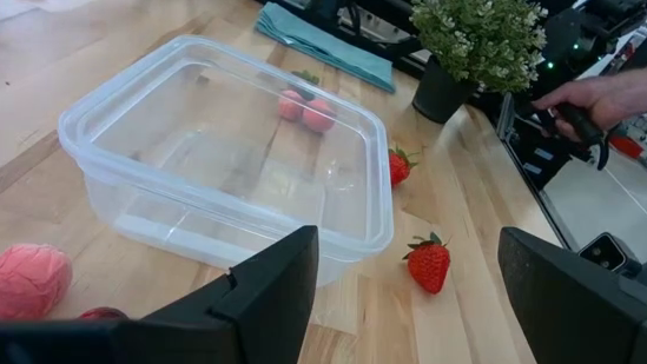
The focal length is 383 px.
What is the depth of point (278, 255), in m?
0.084
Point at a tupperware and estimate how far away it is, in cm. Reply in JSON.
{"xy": [232, 54], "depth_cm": 31.0}
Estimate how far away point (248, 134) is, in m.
0.339
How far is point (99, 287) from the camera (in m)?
0.191
